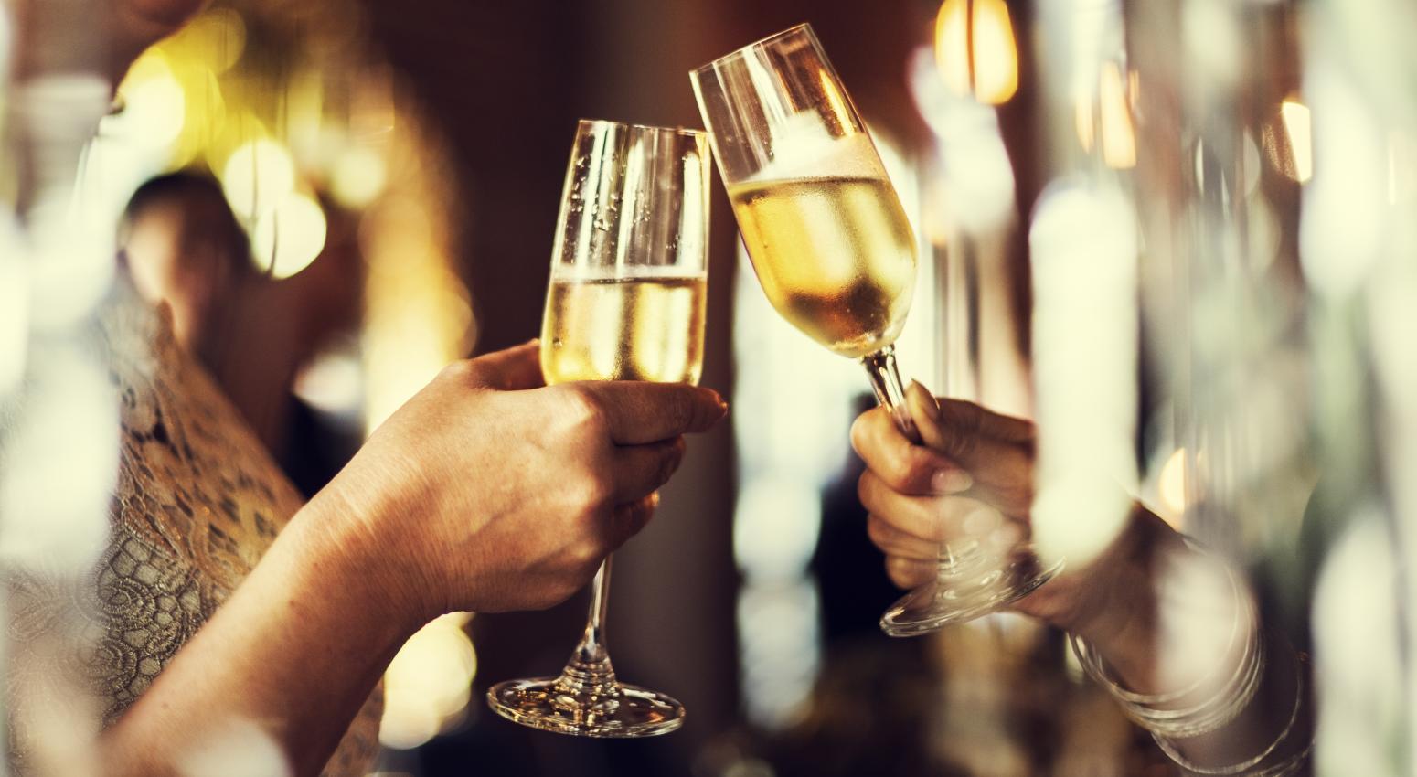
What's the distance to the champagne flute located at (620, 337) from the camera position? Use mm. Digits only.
465
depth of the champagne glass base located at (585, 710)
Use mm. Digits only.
468
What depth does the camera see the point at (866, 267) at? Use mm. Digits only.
457
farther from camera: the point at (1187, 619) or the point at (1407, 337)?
point at (1187, 619)
